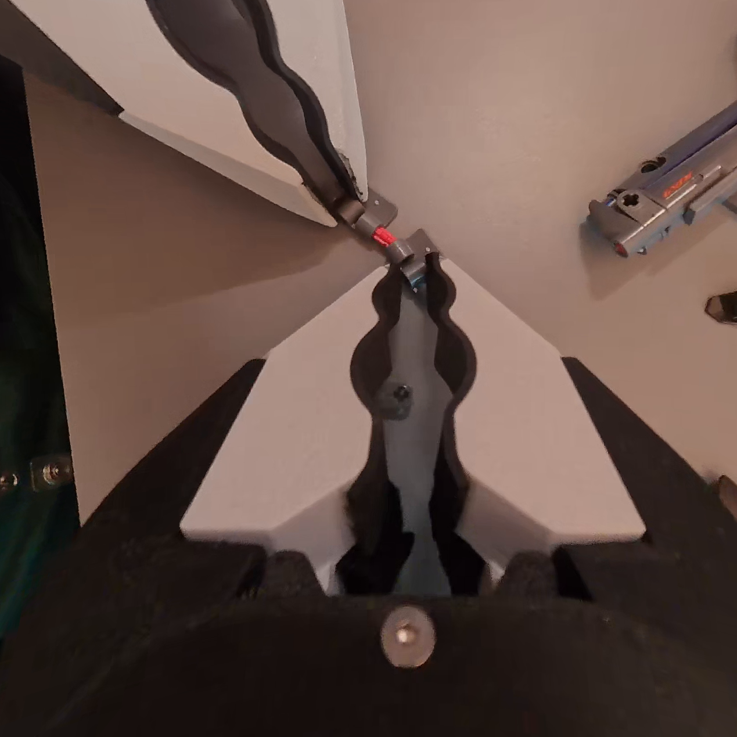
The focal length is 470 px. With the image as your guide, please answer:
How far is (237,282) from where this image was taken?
163 mm

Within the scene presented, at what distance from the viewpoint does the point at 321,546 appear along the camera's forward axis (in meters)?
0.073

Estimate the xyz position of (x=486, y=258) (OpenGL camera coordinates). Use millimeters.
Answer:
(40, 37, -149)

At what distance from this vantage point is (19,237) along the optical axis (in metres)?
0.193

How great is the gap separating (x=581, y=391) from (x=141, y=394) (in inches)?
5.54

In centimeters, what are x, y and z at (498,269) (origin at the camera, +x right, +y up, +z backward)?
(4.4, 3.3, -14.8)

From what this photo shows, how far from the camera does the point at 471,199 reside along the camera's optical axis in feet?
0.494

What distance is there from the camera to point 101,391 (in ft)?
0.553

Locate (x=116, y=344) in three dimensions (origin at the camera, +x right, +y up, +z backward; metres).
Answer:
(-0.084, 0.010, -0.169)

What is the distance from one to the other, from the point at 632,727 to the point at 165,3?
0.236 m

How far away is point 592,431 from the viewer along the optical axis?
77 mm

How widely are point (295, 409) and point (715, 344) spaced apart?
13.2cm

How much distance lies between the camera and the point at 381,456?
3.06 inches

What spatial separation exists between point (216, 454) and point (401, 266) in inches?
3.70

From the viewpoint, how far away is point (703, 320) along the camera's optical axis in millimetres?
137

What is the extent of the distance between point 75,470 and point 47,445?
1.40 inches

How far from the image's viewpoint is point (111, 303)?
0.169m
